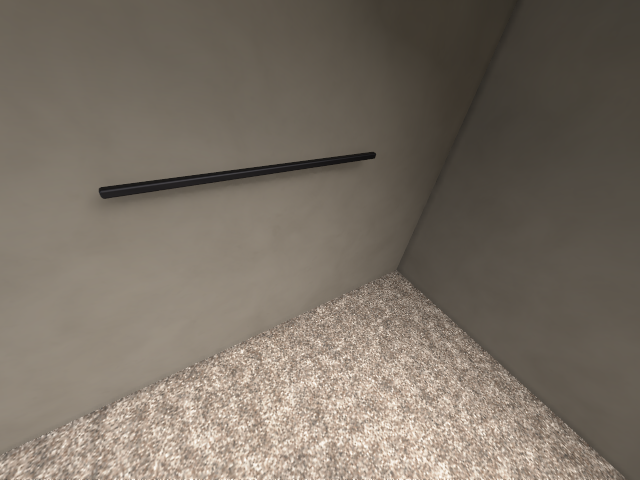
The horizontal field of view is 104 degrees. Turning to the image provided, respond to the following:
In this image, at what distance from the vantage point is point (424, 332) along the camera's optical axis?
2035 millimetres

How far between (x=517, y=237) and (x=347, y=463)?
1.65 meters

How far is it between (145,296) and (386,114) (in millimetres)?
1437

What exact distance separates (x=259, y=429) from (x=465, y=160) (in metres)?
2.11

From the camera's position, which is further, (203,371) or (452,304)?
(452,304)

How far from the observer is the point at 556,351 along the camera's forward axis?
157.0cm

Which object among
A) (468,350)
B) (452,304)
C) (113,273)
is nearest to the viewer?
(113,273)

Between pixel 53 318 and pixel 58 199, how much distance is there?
1.722ft

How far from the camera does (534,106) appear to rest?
135.3 cm

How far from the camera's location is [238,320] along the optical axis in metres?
1.62

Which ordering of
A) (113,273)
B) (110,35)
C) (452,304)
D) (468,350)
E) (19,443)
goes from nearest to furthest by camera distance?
(110,35)
(113,273)
(19,443)
(468,350)
(452,304)

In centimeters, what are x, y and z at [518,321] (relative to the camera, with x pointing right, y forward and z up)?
(134.8, 171.1, -55.3)

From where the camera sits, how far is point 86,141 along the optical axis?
2.368ft

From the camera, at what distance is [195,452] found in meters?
1.31

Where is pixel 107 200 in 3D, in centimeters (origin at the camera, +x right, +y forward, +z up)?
(-70.5, 83.5, 13.1)

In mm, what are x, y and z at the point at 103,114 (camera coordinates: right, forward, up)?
(-608, 708, 353)

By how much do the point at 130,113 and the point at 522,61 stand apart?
184.0cm

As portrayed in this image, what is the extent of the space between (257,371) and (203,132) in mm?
1461

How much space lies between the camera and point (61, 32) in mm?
587

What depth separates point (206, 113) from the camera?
33.16 inches

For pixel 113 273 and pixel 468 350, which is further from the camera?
pixel 468 350

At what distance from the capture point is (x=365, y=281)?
2323 mm

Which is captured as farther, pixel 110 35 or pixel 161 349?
pixel 161 349
